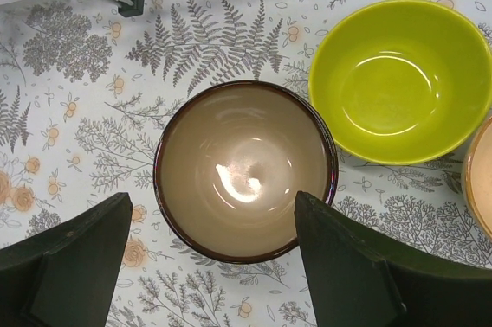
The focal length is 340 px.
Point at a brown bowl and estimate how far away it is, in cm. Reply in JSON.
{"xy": [246, 144], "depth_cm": 25.9}
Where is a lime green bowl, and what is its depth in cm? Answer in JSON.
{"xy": [400, 79], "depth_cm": 26.1}
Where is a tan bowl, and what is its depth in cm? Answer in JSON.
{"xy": [477, 165], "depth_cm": 20.2}
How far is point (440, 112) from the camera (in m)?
0.245
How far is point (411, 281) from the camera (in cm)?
6.0
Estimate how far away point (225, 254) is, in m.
0.201
